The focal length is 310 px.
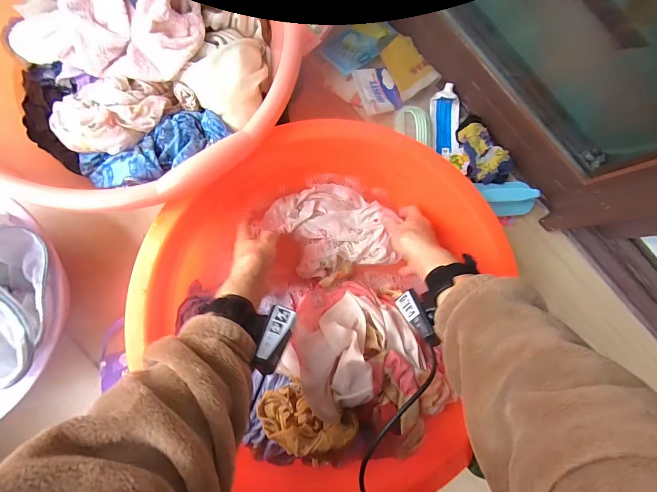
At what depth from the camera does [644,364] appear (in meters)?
0.569

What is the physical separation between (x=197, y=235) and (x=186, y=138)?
0.141m

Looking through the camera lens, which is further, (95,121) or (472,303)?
(95,121)

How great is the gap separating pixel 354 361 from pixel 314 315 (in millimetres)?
97

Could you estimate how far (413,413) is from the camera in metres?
0.412

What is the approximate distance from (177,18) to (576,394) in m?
0.575

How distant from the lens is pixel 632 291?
1.850 ft

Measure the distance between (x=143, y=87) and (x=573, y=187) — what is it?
0.666m

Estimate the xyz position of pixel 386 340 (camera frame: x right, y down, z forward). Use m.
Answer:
(0.079, 0.129, 0.420)

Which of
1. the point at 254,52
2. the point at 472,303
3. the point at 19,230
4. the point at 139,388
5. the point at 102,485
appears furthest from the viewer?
the point at 254,52

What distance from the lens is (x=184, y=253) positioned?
0.450 metres

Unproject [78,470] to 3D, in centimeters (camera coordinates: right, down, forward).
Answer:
(-14.4, 13.0, 17.8)

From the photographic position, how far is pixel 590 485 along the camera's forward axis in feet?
0.558

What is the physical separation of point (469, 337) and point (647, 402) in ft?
0.365

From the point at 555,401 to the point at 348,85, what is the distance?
50.2 cm

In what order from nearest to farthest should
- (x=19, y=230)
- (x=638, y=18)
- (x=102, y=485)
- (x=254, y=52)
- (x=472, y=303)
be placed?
(x=102, y=485) < (x=472, y=303) < (x=19, y=230) < (x=254, y=52) < (x=638, y=18)

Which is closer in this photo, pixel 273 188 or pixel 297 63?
pixel 297 63

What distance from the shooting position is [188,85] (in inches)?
17.93

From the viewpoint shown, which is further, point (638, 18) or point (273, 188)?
point (638, 18)

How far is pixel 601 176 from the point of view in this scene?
44.8cm

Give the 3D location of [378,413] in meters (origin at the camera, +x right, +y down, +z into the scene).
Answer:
(0.067, 0.225, 0.414)

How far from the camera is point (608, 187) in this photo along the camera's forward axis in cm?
44.3

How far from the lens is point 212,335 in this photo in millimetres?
295
